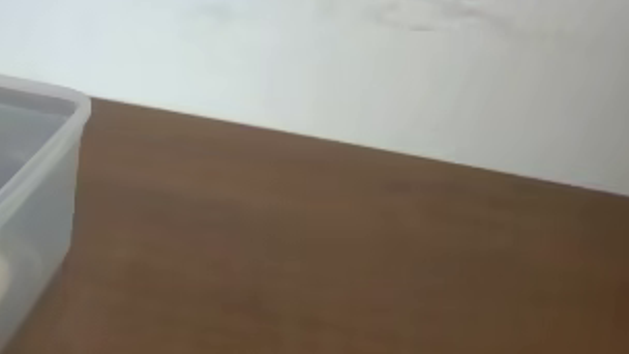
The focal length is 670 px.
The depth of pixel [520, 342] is 16.6in.
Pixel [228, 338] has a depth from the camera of 14.5in.
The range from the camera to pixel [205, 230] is 18.1in.
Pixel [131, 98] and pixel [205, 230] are 8.6in apart.
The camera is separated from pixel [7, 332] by 12.6in.
